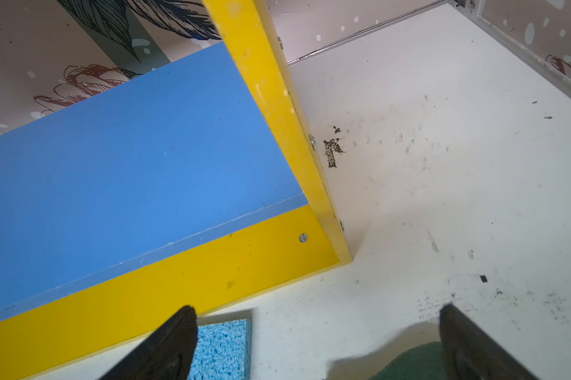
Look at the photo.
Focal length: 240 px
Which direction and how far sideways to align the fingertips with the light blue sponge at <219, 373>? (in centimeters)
8.6 cm to the left

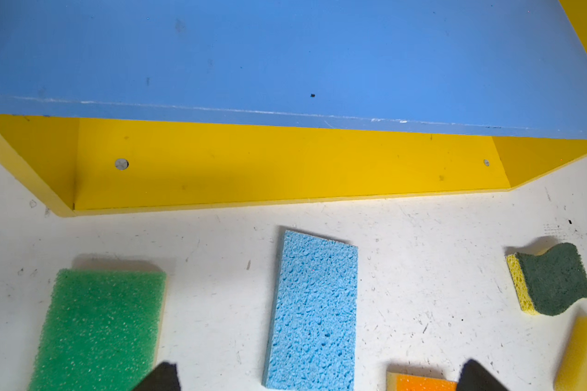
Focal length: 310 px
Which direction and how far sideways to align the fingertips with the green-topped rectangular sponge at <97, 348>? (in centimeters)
14.2 cm to the left

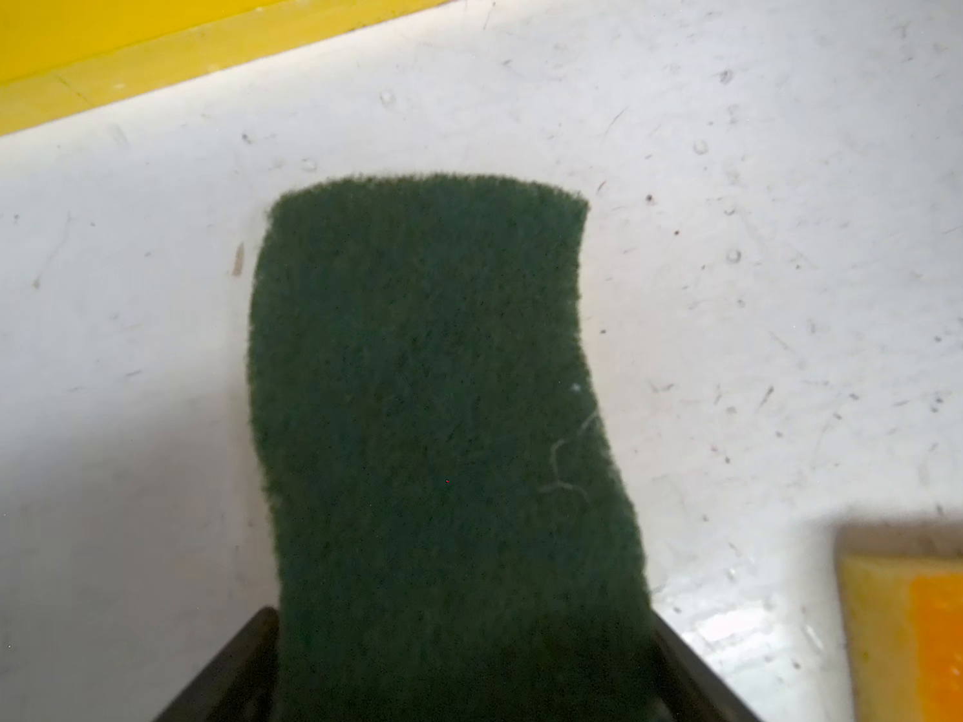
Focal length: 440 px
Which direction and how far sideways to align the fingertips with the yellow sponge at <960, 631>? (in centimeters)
9.4 cm to the right

